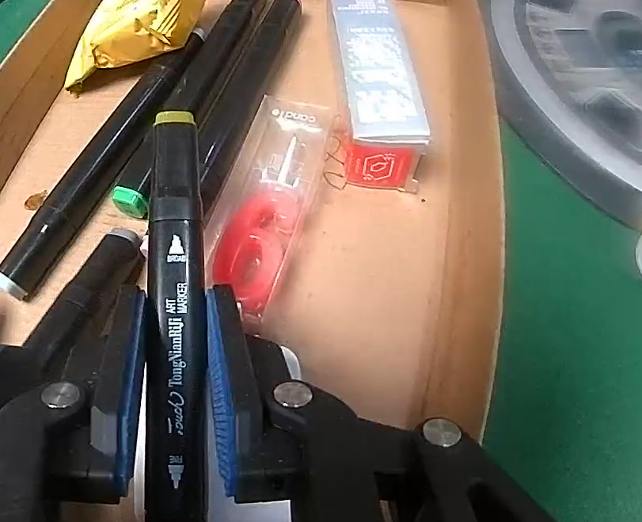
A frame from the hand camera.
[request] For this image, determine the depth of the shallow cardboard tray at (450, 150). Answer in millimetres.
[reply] Its depth is about 184 millimetres.
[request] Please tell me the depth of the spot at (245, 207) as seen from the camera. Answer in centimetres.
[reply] It's about 15.9 centimetres away.
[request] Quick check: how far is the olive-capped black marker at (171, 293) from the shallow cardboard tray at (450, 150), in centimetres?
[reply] It's about 12.3 centimetres.
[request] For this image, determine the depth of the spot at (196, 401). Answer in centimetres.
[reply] Close to 10.5 centimetres.
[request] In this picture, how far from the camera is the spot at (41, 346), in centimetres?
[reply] Looks like 12.0 centimetres.
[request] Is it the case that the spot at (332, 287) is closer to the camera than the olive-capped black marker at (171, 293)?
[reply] No
